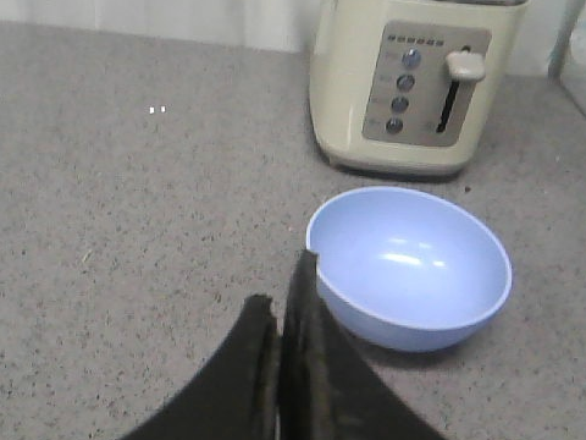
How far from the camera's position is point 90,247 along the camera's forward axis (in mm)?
441

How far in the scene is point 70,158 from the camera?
0.52 metres

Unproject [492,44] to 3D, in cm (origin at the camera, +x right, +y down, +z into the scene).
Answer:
(15.4, -13.5, 46.1)

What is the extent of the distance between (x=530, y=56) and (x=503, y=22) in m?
0.34

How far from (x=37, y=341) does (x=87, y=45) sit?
435mm

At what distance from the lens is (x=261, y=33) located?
0.74m

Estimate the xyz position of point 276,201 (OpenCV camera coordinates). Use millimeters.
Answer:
(-14, -16, 506)

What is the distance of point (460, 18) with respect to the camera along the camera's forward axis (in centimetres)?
44.5

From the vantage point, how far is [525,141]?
0.63 meters

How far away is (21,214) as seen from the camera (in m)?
0.46

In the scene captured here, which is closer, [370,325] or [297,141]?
[370,325]

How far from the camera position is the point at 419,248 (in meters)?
0.45

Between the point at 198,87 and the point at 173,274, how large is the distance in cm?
28.4

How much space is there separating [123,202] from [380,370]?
0.800 feet

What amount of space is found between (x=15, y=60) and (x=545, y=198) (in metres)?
0.56

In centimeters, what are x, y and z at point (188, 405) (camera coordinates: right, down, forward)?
(-1.3, 2.3, 7.5)

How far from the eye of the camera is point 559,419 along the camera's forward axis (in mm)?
371

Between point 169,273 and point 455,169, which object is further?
point 455,169

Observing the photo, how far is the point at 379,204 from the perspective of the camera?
443 mm

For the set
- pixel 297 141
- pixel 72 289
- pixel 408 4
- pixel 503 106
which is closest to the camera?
pixel 72 289

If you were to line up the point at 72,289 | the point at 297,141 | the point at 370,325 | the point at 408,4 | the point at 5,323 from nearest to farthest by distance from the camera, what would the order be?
1. the point at 370,325
2. the point at 5,323
3. the point at 72,289
4. the point at 408,4
5. the point at 297,141

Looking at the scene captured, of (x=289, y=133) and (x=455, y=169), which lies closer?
(x=455, y=169)

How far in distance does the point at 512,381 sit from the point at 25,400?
295 millimetres
